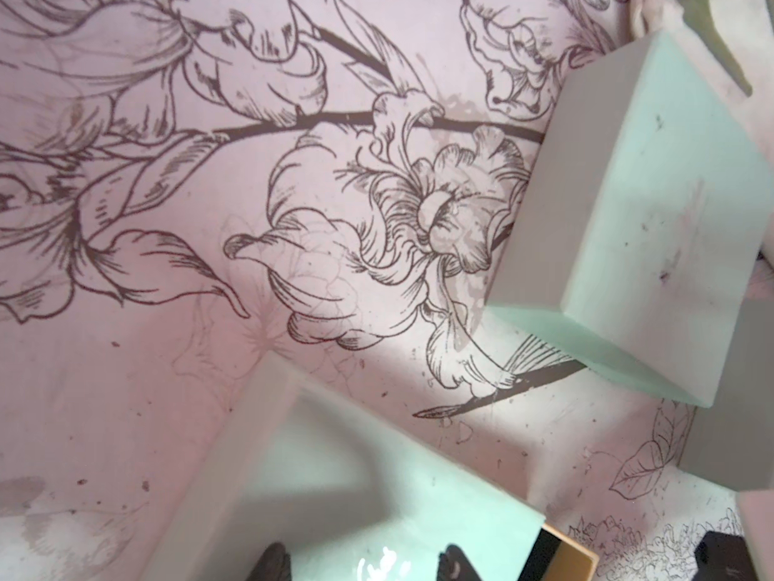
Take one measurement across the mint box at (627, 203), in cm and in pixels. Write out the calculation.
Actual span ≈ 9.4 cm
Endpoints: (532, 170), (757, 249)
Span in the image = √((757 − 532)² + (249 − 170)²) = 238 px
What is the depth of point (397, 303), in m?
0.142
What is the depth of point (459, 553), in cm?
8.9
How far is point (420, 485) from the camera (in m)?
0.108
